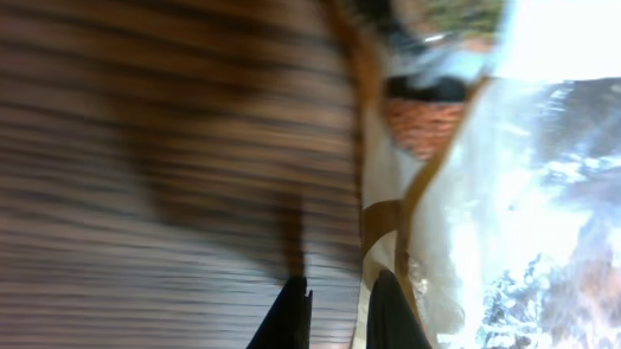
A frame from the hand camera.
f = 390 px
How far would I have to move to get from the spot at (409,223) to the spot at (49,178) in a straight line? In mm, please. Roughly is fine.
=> 76 millimetres
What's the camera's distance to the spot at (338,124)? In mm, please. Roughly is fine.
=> 77 millimetres
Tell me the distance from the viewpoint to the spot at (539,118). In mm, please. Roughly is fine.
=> 82 millimetres
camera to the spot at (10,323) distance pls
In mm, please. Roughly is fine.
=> 95 millimetres
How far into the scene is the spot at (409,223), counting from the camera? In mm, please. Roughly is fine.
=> 89 millimetres
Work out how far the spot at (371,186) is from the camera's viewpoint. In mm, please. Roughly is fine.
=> 85 millimetres
